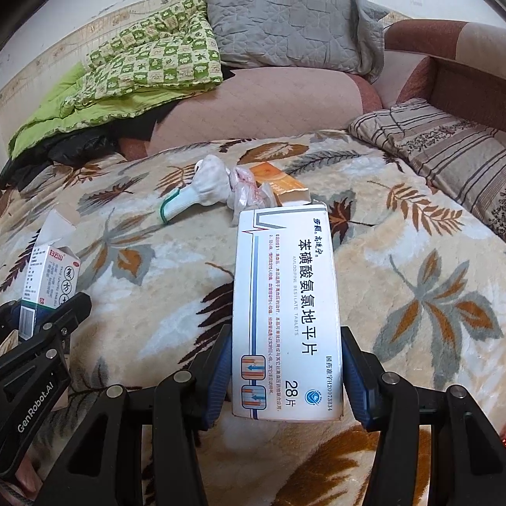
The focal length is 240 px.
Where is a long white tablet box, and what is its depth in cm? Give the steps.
Pixel: (287, 311)
Opposite edges: (232, 312), (339, 312)
Size in pixels = 339 - 232 = 107 px
Actual size ≈ 4.8 cm
Depth = focal length * actual size / size in pixels = 240 * 4.8 / 107 = 10.8 cm
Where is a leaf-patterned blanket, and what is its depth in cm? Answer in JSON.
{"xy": [425, 280], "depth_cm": 20.9}
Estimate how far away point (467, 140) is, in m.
0.374
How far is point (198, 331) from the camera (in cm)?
16.9
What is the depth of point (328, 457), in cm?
11.0
